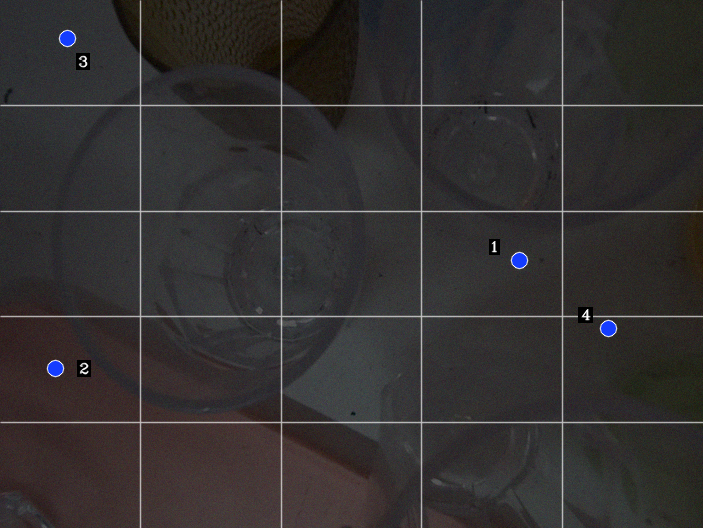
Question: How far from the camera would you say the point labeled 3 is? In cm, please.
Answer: about 23.1 cm

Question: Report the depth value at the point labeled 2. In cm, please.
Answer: about 20.8 cm

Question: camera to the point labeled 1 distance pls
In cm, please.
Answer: about 18.7 cm

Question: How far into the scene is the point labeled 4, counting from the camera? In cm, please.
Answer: about 17.9 cm

